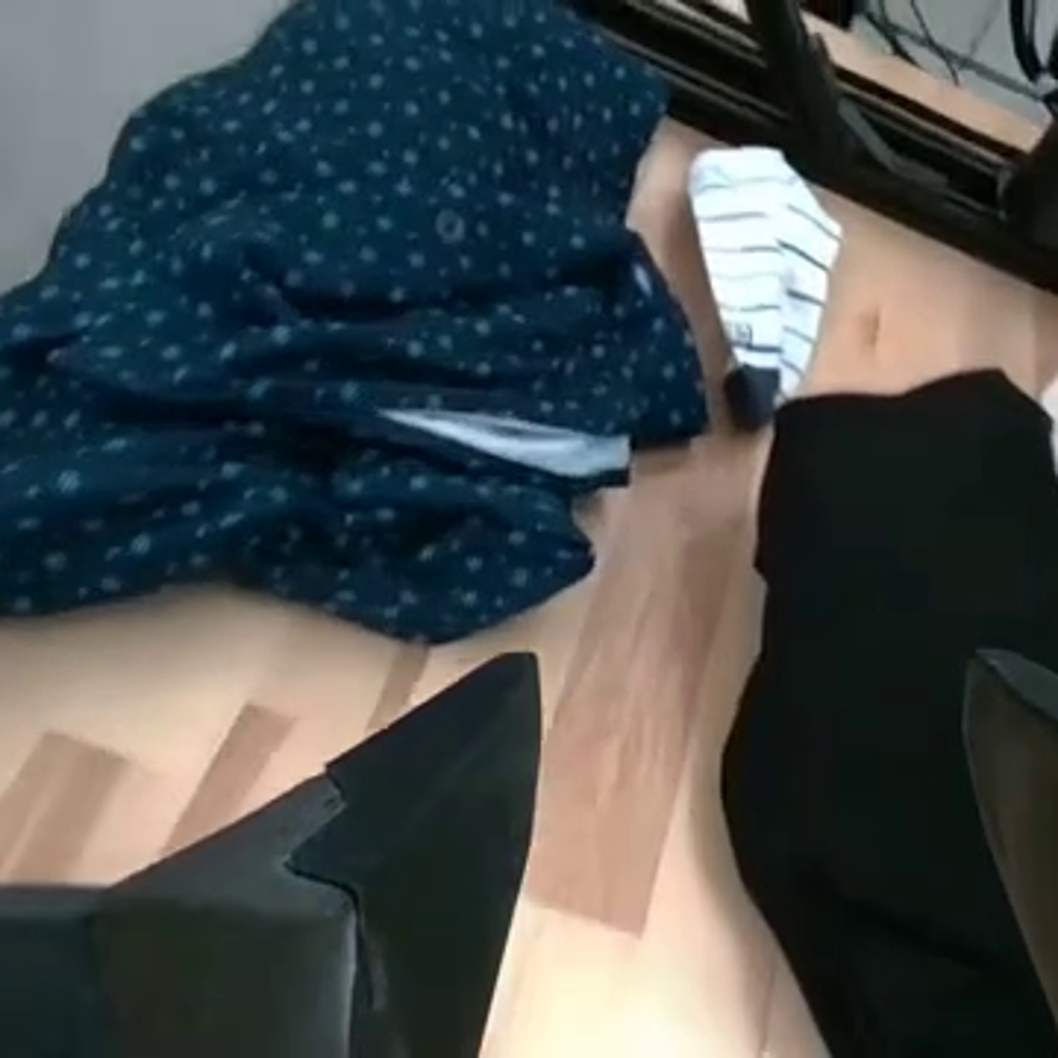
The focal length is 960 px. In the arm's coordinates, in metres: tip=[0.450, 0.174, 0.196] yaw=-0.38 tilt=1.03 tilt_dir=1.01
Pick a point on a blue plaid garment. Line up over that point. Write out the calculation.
Blue plaid garment: pixel (348, 251)
Spot straight below the gripper: (488, 1018)
Gap right in the image ~ -0.081 m
Gap up in the image ~ 0.203 m
Image right, in the arm's axes = (cos(yaw), sin(yaw)) = (cos(-0.38), sin(-0.38)) = (0.929, -0.371)
Image up, in the arm's axes = (-sin(yaw), cos(yaw)) = (0.371, 0.929)
Move = gap right * image right + gap up * image up = -0.081 * (0.929, -0.371) + 0.203 * (0.371, 0.929) = (0.000, 0.219) m
New position = tip + move = (0.450, 0.174) + (0.000, 0.219) = (0.450, 0.393) m
Length of the move = sqrt(0.000**2 + 0.219**2) = 0.219 m
Lined up before moving (within 0.02 m)? 0.219 >= 0.02, so no
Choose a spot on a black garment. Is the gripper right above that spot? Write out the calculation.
Black garment: pixel (918, 539)
Spot straight below the gripper: (488, 1018)
Gap right in the image ~ 0.104 m
Gap up in the image ~ 0.127 m
Image right, in the arm's axes = (cos(yaw), sin(yaw)) = (cos(-0.38), sin(-0.38)) = (0.929, -0.371)
Image up, in the arm's axes = (-sin(yaw), cos(yaw)) = (0.371, 0.929)
Move = gap right * image right + gap up * image up = 0.104 * (0.929, -0.371) + 0.127 * (0.371, 0.929) = (0.144, 0.079) m
New position = tip + move = (0.450, 0.174) + (0.144, 0.079) = (0.594, 0.253) m
Length of the move = sqrt(0.144**2 + 0.079**2) = 0.164 m
Lined up (within 0.02 m)? 0.164 >= 0.02, so no
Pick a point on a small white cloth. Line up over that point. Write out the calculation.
Small white cloth: pixel (768, 230)
Spot straight below the gripper: (488, 1018)
Gap right in the image ~ 0.083 m
Gap up in the image ~ 0.324 m
Image right, in the arm's axes = (cos(yaw), sin(yaw)) = (cos(-0.38), sin(-0.38)) = (0.929, -0.371)
Image up, in the arm's axes = (-sin(yaw), cos(yaw)) = (0.371, 0.929)
Move = gap right * image right + gap up * image up = 0.083 * (0.929, -0.371) + 0.324 * (0.371, 0.929) = (0.197, 0.270) m
New position = tip + move = (0.450, 0.174) + (0.197, 0.270) = (0.647, 0.444) m
Length of the move = sqrt(0.197**2 + 0.270**2) = 0.334 m
Lined up before moving (within 0.02 m)? 0.334 >= 0.02, so no
